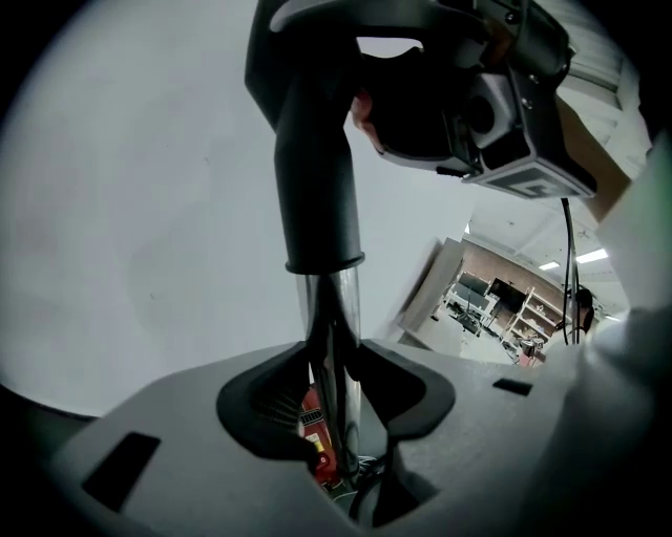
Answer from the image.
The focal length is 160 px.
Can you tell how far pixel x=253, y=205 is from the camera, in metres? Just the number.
0.238
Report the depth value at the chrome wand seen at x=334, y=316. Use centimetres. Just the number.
9.4
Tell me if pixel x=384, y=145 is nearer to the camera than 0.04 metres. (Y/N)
N
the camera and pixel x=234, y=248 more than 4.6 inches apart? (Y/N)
Y
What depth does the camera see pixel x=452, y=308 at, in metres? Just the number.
3.564
